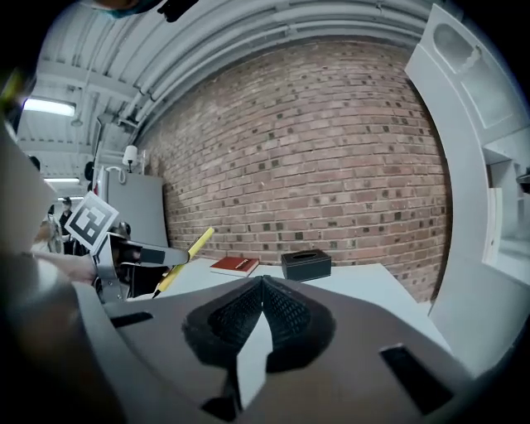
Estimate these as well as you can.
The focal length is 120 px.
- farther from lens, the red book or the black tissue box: red book
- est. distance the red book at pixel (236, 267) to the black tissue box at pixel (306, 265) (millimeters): 367
